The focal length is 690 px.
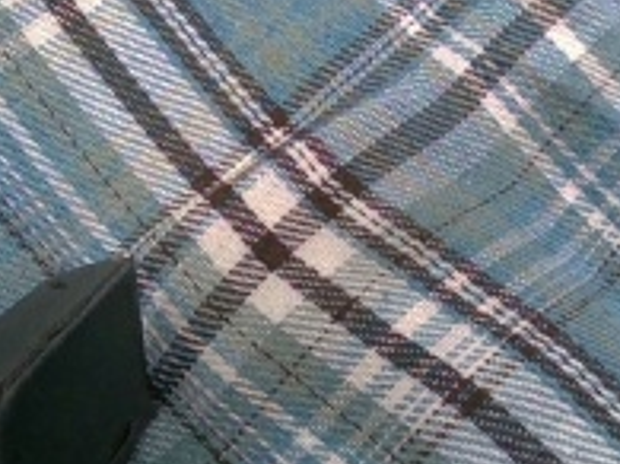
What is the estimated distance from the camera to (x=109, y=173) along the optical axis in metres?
0.110

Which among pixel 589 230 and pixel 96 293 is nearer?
pixel 96 293

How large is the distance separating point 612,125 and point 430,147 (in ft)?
0.099

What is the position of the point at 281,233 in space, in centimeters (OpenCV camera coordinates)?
(-0.4, 0.0, 10.6)

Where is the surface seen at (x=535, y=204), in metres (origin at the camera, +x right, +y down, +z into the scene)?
(0.036, -0.004, 0.107)

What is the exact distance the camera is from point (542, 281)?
0.338 ft

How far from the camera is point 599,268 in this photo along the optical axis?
0.104 metres

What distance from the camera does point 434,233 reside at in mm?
106

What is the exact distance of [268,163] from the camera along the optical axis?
110 millimetres

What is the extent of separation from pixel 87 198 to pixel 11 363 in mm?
45

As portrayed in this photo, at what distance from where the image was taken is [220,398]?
0.315 ft

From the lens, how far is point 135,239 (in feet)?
0.351

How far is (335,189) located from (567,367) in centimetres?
4.4

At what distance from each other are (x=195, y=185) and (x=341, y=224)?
2.3 cm

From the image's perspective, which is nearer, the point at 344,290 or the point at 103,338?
the point at 103,338

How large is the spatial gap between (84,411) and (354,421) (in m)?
0.036

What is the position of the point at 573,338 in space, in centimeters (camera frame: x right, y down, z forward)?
(3.9, 1.6, 9.9)

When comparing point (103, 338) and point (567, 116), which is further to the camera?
point (567, 116)

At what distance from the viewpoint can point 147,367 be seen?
0.099m

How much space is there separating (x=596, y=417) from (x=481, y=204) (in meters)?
0.036

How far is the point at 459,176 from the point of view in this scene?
0.360 ft
